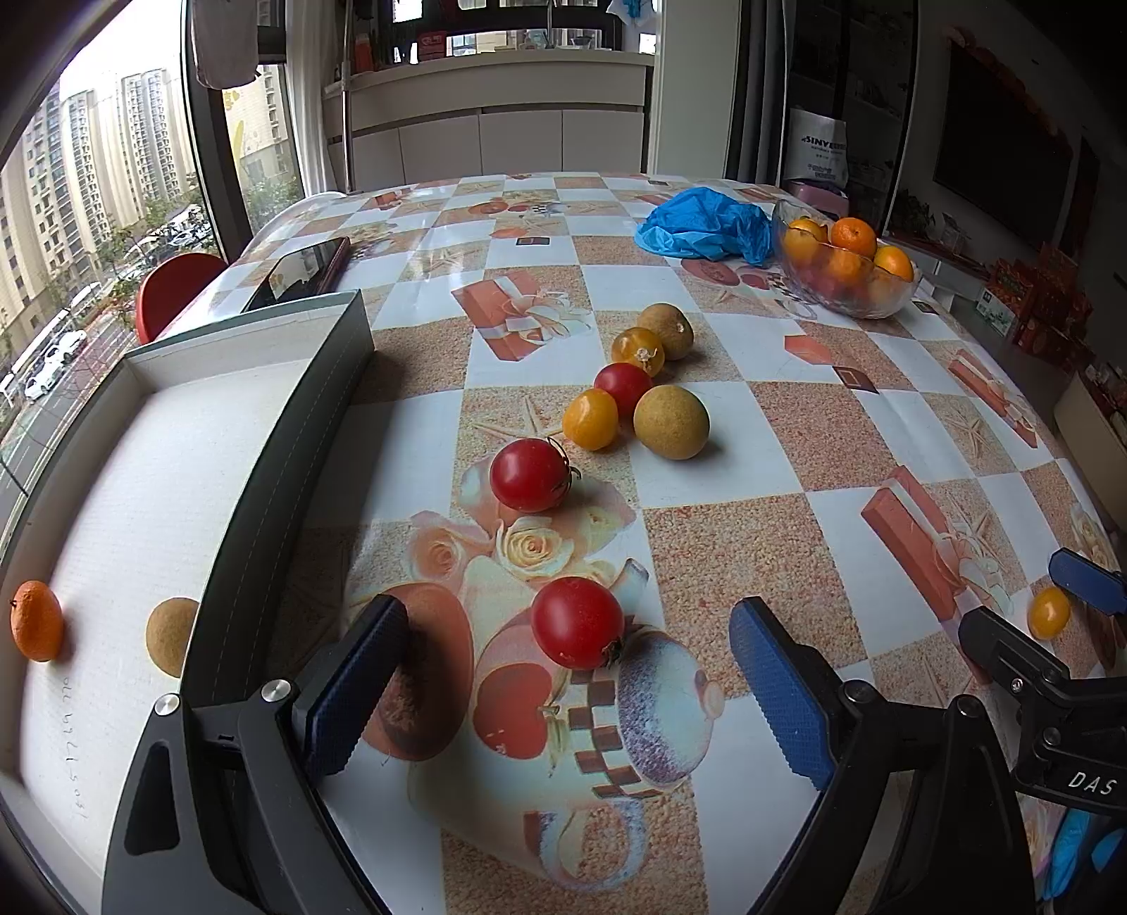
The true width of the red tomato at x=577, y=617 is 2.3 cm.
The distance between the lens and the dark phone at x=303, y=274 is 27.3 cm.
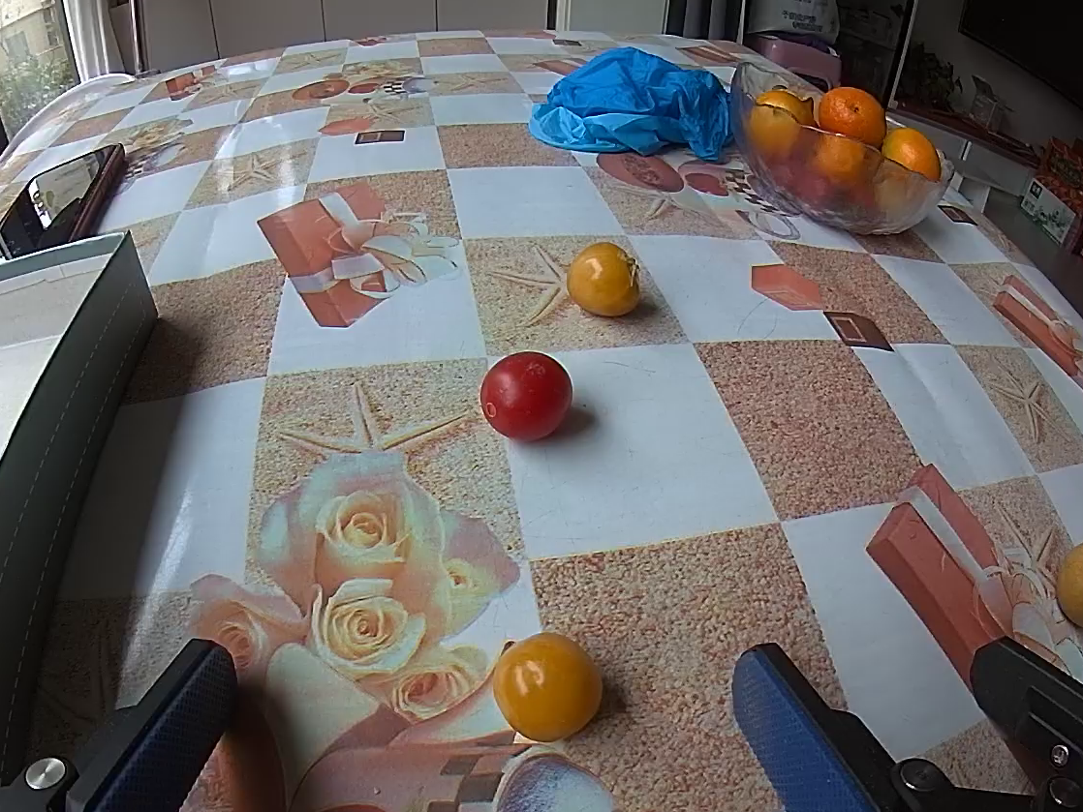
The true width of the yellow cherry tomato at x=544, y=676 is 1.9 cm.
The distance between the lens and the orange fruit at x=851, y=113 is 22.4 cm.
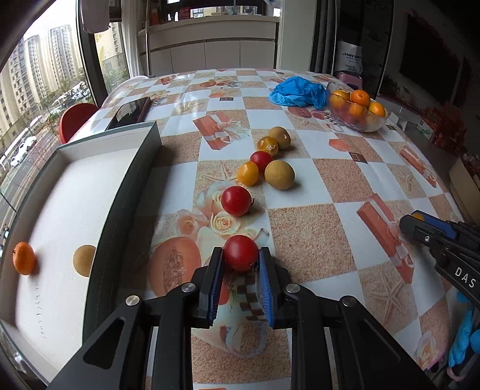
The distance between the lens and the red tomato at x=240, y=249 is 11.4 cm.
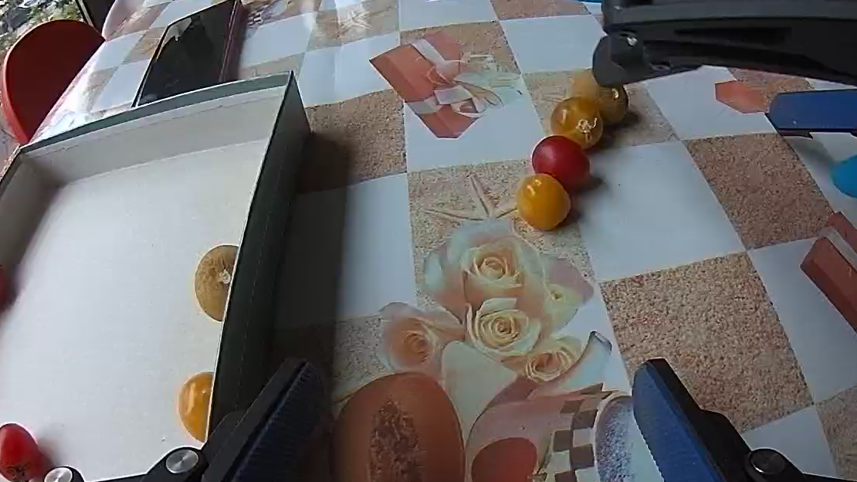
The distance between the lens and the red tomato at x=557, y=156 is 18.1 cm.
